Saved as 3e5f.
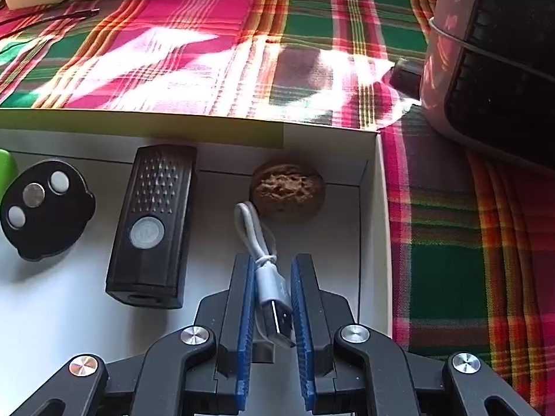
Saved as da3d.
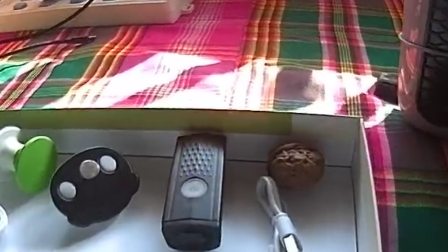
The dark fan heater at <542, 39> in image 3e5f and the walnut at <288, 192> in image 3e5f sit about 126 millimetres from each other.
